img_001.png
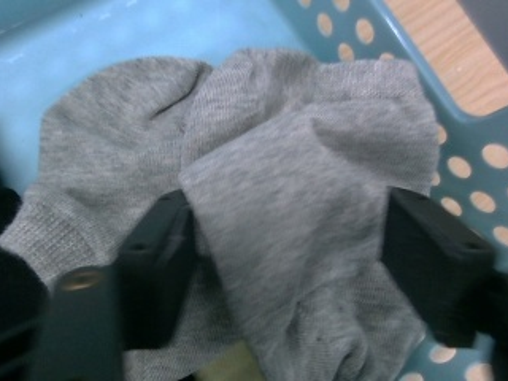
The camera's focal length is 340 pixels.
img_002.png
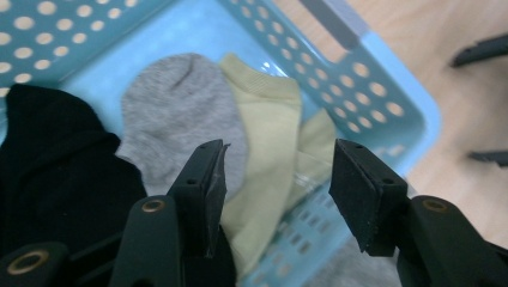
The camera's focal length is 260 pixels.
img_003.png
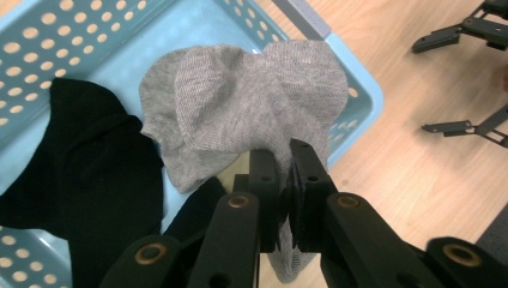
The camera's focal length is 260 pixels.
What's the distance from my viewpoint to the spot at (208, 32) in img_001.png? 153 mm
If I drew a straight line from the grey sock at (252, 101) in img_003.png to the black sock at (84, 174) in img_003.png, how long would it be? 189 mm
